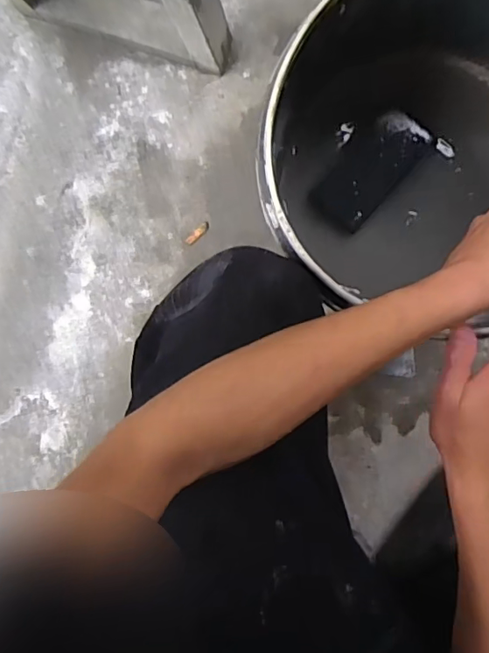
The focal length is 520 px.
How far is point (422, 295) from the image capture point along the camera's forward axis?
1.109ft

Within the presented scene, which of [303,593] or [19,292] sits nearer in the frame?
[303,593]

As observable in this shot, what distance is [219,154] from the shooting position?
76.9cm

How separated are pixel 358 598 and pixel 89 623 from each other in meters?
0.23

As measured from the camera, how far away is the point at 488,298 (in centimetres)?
33.3

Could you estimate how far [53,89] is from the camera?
77.6 cm

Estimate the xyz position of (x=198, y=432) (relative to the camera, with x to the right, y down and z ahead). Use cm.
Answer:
(-3.0, 7.0, 33.9)

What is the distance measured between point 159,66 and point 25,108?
0.21m

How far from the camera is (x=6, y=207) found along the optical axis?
0.80 metres

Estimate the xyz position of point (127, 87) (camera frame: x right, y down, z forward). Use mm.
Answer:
(-171, -346, 771)

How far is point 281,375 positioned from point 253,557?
0.18m

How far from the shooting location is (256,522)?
42.1 cm

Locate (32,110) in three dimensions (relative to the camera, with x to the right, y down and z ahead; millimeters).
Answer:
(-316, -321, 787)

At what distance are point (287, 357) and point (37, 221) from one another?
606 millimetres

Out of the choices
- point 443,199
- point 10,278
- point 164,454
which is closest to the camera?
point 164,454

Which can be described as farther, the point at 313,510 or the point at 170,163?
the point at 170,163

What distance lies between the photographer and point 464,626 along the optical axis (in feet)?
1.34

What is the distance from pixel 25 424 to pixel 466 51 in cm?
80.0

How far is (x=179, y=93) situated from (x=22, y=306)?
0.40 m

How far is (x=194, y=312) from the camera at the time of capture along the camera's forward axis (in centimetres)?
41.0

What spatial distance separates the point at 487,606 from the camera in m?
0.40

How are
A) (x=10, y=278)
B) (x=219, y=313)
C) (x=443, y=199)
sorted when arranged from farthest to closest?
(x=10, y=278) → (x=443, y=199) → (x=219, y=313)

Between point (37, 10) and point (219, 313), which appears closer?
point (219, 313)
